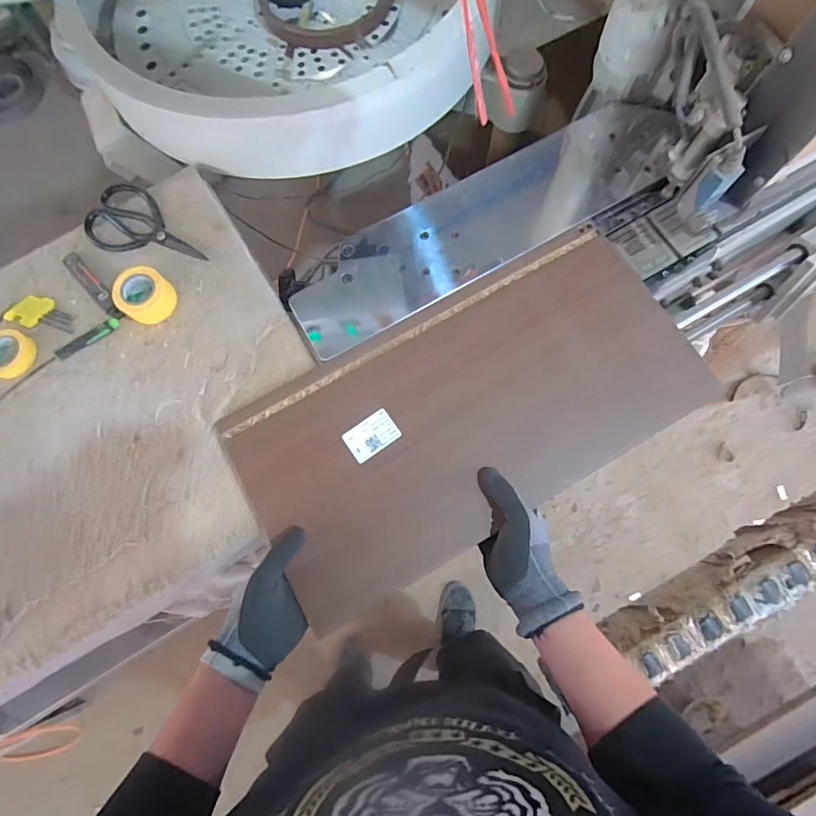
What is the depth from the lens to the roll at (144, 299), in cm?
61.0
